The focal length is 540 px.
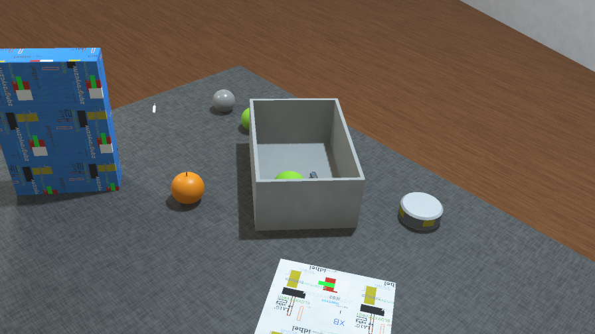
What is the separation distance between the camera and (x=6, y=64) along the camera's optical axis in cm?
91.0

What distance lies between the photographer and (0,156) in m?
1.174

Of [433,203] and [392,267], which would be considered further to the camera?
[433,203]

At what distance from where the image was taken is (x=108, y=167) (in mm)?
1068

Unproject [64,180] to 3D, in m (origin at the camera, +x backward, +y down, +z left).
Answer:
(-1.069, 0.027, 0.463)

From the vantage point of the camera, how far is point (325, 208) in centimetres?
101.9

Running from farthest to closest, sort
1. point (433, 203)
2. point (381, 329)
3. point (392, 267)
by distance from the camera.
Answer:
point (433, 203) → point (392, 267) → point (381, 329)

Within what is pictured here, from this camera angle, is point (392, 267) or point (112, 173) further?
point (112, 173)

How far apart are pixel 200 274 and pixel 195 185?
19.2 cm

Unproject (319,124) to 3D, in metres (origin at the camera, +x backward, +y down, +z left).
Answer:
(-1.253, -0.100, -0.050)

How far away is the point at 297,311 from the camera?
88.7 centimetres

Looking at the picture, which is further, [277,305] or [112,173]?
[112,173]

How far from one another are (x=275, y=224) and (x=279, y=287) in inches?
5.68

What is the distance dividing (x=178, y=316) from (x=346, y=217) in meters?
0.365

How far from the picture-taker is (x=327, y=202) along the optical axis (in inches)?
39.77

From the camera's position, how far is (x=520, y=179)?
2354mm

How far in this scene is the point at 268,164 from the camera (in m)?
1.202

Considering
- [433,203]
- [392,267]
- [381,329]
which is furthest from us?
[433,203]

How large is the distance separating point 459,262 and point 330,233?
0.808 ft

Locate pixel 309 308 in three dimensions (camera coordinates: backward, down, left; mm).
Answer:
(-893, 235, -20)

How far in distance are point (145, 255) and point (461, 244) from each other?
1.947 feet

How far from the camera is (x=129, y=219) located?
40.91 inches

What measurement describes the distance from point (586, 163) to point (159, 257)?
7.234 feet
